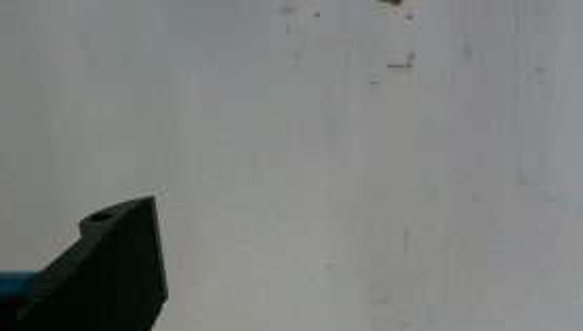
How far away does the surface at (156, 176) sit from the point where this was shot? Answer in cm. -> about 26.0 cm
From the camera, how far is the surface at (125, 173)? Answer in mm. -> about 262 mm
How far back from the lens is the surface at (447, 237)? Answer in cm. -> about 25.5 cm
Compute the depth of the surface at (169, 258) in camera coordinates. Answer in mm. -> about 270 mm
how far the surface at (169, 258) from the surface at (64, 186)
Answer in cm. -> about 7.0 cm
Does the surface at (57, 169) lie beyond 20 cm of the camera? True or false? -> true
